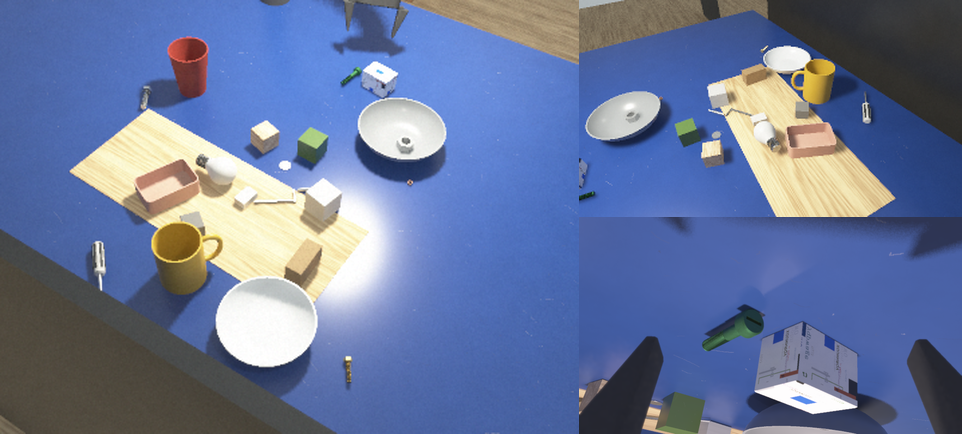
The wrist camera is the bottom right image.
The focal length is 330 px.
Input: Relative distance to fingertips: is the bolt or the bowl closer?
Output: The bolt
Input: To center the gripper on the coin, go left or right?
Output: Left
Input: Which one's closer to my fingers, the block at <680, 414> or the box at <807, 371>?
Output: The box
